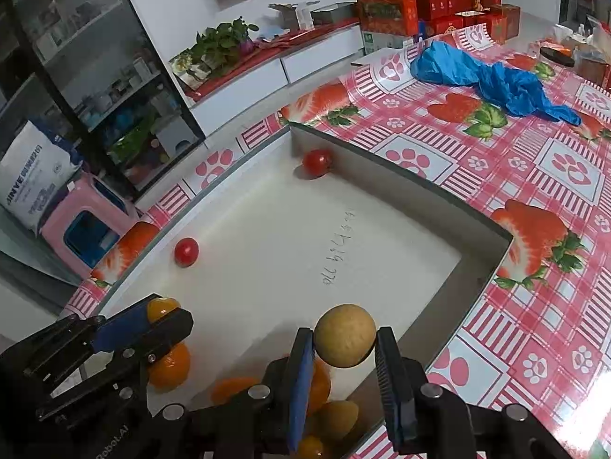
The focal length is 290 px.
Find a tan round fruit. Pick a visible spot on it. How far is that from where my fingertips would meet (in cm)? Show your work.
Where the fingertips would meet: at (344, 344), depth ≈ 12.9 cm
Tan round fruit: at (344, 336), depth ≈ 11.4 cm
Ahead = object depth − fingertip depth = 11.4 − 12.9 = -1.5 cm
Right of the fingertips ≈ 0.0 cm
Down from the fingertips ≈ -0.8 cm
Total distance = √(ahead² + right² + down²) = √((-1.5)² + 0.0² + (-0.8)²) = 1.7 cm
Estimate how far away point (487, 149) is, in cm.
23.5
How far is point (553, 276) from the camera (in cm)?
16.6
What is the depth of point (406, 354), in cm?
16.1
